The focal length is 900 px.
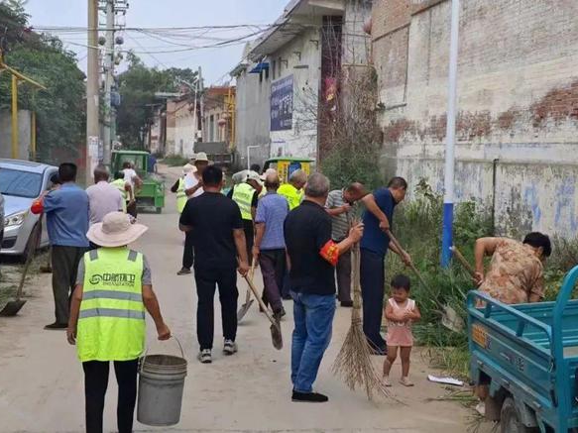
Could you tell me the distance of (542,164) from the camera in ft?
38.8

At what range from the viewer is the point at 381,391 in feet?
24.4

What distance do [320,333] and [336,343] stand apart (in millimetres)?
2444

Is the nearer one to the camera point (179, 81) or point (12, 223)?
point (12, 223)

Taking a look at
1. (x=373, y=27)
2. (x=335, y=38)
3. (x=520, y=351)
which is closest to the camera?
(x=520, y=351)

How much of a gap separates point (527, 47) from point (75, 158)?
27.0 metres

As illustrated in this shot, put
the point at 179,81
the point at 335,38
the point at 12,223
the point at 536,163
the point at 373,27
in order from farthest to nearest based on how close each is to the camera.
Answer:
the point at 179,81 → the point at 335,38 → the point at 373,27 → the point at 12,223 → the point at 536,163

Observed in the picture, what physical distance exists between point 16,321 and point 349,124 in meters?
12.1

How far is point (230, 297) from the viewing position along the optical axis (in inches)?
342

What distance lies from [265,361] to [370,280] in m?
1.29

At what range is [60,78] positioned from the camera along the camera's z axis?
112ft

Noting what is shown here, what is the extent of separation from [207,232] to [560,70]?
5.64 m

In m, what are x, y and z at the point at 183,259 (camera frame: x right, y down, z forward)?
(-1.66, 0.67, 14.21)

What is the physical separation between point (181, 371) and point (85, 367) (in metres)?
0.62

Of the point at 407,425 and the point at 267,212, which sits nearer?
the point at 407,425

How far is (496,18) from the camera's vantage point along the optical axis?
13.8m

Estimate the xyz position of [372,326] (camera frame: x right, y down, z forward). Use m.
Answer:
(0.82, 1.08, 8.82)

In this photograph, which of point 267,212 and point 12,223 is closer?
point 267,212

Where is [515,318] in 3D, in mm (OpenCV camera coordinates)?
(1575, 712, 6233)

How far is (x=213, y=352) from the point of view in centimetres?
903

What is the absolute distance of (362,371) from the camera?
732cm

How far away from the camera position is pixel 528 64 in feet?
41.0

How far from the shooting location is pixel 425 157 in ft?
56.3
